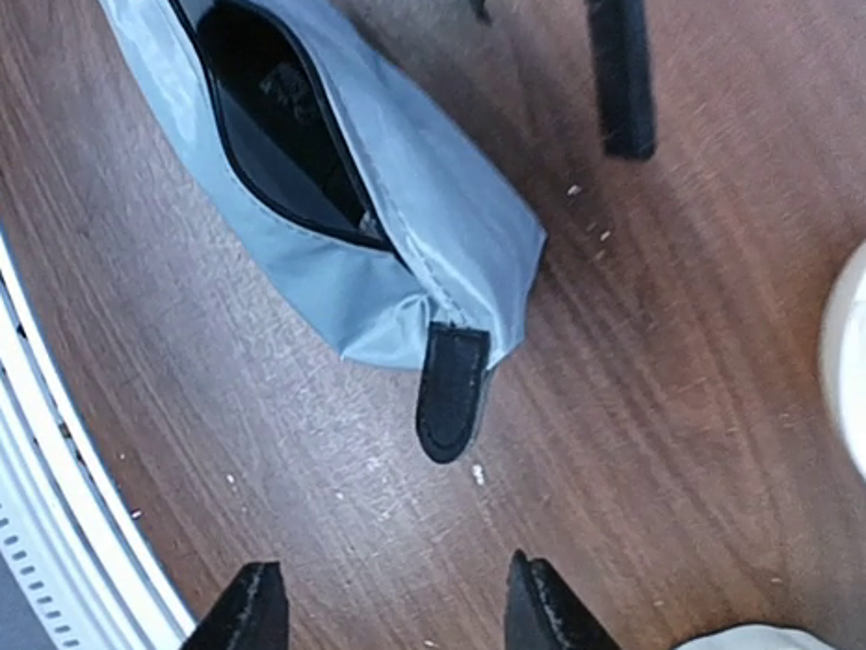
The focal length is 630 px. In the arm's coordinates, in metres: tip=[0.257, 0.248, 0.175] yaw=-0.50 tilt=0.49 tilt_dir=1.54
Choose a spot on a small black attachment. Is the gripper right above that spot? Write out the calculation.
Small black attachment: at (456, 377)
Spot straight below the gripper: (458, 462)
Gap right in the picture ≈ 0.000 m
Gap up in the picture ≈ 0.024 m
Picture right, in the arm's axes = (cos(yaw), sin(yaw)) = (cos(-0.50), sin(-0.50)) = (0.878, -0.479)
Picture up, in the arm's axes = (-sin(yaw), cos(yaw)) = (0.479, 0.878)
Move = gap right × picture right + gap up × picture up = 0.000 × (0.878, -0.479) + 0.024 × (0.479, 0.878) = (0.011, 0.021) m
Target = tip + move = (0.257, 0.248) + (0.011, 0.021) = (0.268, 0.269) m
Length of the move = √(0.011² + 0.021²) = 0.024 m
Lined up (within 0.02 m)? 0.024 ≥ 0.02, so no
